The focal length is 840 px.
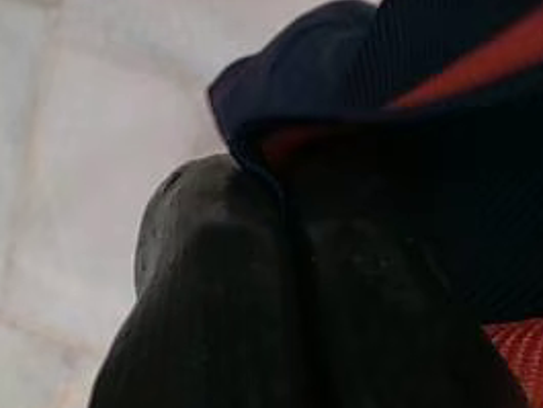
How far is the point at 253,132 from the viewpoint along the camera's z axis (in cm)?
8.2

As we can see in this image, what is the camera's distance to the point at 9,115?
746 mm

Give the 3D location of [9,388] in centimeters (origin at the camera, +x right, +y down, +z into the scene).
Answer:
(-24.0, 16.8, 75.8)

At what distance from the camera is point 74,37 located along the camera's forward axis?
73.4 cm

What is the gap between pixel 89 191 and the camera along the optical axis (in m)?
0.74

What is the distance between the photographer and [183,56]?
0.72m

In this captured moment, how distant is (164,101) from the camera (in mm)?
729

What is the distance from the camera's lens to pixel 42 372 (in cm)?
75.4

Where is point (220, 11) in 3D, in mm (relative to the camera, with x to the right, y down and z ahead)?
(-45, -170, 719)

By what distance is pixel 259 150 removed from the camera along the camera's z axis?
8.1 cm

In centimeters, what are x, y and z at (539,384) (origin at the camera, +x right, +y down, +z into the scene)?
(2.4, 1.6, 7.9)

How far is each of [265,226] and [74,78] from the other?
2.293 feet

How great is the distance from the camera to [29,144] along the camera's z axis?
0.75 meters
